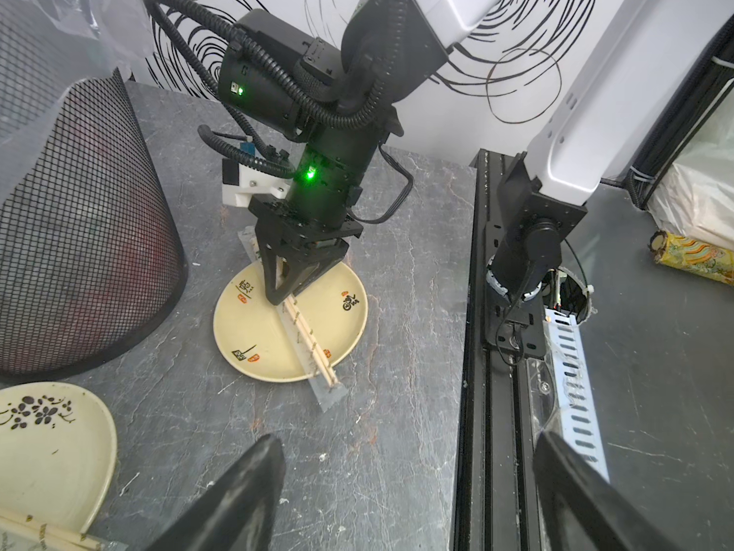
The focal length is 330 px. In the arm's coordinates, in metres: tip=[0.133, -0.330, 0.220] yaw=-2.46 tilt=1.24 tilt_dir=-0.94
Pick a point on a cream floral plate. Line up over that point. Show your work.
Cream floral plate: pixel (27, 445)
Going straight down, the gripper lands at: (364, 541)
Error right in the image ≈ -0.261 m
Error up in the image ≈ 0.050 m
Image right, in the arm's axes = (cos(yaw), sin(yaw)) = (cos(-2.46), sin(-2.46)) = (-0.777, -0.630)
Image up, in the arm's axes = (-sin(yaw), cos(yaw)) = (0.630, -0.777)
Move = error right × image right + error up × image up = -0.261 × (-0.777, -0.630) + 0.050 × (0.630, -0.777) = (0.234, 0.126) m
Goal = tip + move = (0.133, -0.330) + (0.234, 0.126) = (0.367, -0.204) m
Distance to move = √(0.234² + 0.126²) = 0.266 m
Lined up before the move (within 0.02 m)? 0.266 ≥ 0.02, so no
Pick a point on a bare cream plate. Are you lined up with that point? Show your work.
Bare cream plate: pixel (251, 338)
Going straight down, the gripper lands at: (364, 541)
Error right in the image ≈ -0.128 m
Error up in the image ≈ 0.147 m
Image right, in the arm's axes = (cos(yaw), sin(yaw)) = (cos(-2.46), sin(-2.46)) = (-0.777, -0.630)
Image up, in the arm's axes = (-sin(yaw), cos(yaw)) = (0.630, -0.777)
Move = error right × image right + error up × image up = -0.128 × (-0.777, -0.630) + 0.147 × (0.630, -0.777) = (0.192, -0.034) m
Goal = tip + move = (0.133, -0.330) + (0.192, -0.034) = (0.325, -0.364) m
Distance to move = √(0.192² + (-0.034)²) = 0.195 m
Lined up (within 0.02 m)? 0.195 ≥ 0.02, so no
